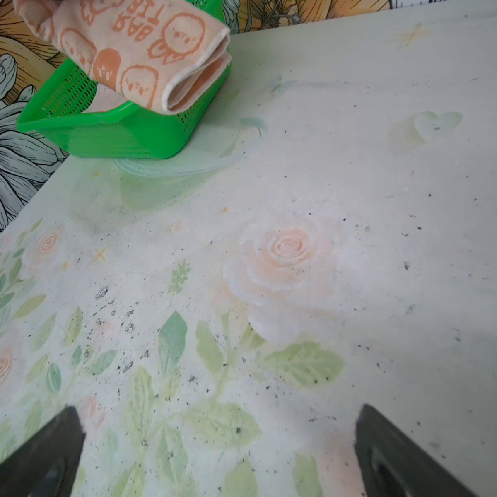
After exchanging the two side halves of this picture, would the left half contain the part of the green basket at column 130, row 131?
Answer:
No
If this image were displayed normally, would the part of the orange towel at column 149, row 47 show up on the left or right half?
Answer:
Left
